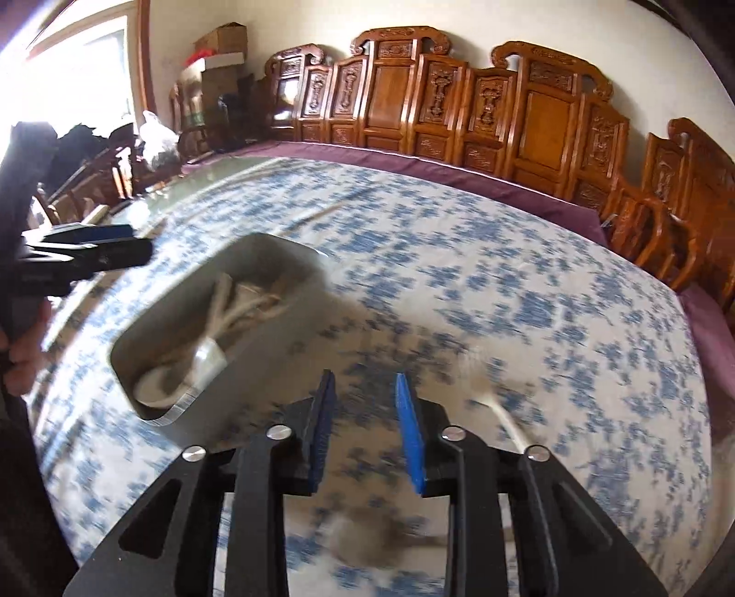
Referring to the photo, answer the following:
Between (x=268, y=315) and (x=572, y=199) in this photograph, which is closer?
(x=268, y=315)

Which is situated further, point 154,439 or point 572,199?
point 572,199

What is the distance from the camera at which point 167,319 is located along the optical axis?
22.9 centimetres

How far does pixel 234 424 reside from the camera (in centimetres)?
19.1

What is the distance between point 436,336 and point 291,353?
13.2cm

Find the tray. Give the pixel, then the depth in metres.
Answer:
[276,250], 0.289 metres

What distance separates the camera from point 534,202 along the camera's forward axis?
772 millimetres

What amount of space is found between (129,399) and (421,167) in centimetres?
107.1

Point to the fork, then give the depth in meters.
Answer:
[499,409], 0.198 meters

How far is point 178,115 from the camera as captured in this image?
47.92 inches

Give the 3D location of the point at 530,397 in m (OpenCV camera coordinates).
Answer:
(0.141, 0.075, 0.204)

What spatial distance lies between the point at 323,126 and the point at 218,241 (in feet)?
4.107

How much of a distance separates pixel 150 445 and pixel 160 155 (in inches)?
74.50

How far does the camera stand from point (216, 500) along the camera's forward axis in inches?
2.22

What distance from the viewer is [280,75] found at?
124.3cm

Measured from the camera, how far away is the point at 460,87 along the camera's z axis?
85.6 cm

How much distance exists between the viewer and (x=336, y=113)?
1204 millimetres

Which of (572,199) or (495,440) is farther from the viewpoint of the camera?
(572,199)

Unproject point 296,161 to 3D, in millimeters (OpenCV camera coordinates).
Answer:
(-182, -388, 654)
